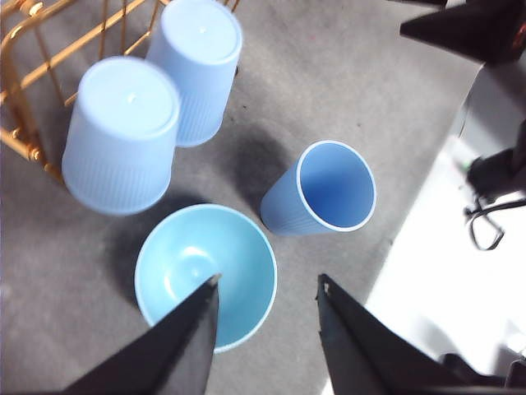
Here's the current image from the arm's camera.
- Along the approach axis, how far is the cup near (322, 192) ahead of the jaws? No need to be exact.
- 0.27 m
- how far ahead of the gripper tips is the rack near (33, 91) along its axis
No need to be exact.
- 0.25 m
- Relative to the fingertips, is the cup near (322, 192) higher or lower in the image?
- higher
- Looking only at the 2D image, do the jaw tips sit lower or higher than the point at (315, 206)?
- lower
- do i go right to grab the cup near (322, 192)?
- yes
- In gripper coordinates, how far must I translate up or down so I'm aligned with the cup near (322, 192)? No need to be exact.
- 0.06 m down
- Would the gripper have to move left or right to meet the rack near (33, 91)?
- left
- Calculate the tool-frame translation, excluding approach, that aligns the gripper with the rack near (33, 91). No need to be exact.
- 0.22 m to the left / 0.04 m up
